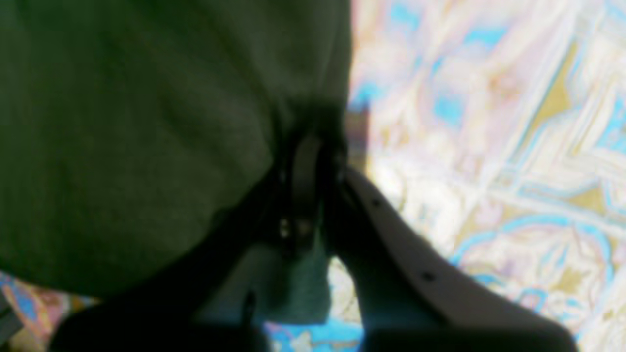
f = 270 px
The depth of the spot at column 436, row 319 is 4.7 centimetres.
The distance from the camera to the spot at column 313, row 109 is 10.3 centimetres.
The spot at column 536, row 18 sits 9.5 centimetres from the camera.
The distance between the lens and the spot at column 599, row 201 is 11.2 centimetres.
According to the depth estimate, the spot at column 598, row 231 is 11.6 centimetres from the camera.
